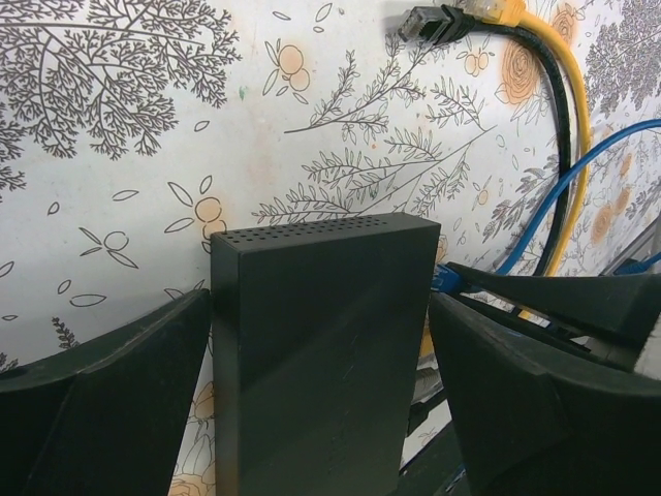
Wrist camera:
Query: Distance from the surface at (149,292) to the surface at (467,140)?
Result: Just about 175 millimetres.
Query: Distance from the surface at (610,323) to the surface at (583,304)?
Result: Just about 16 millimetres.
Query: Distance from the surface at (188,386) to the surface at (390,182)?
Result: Just about 124 millimetres.
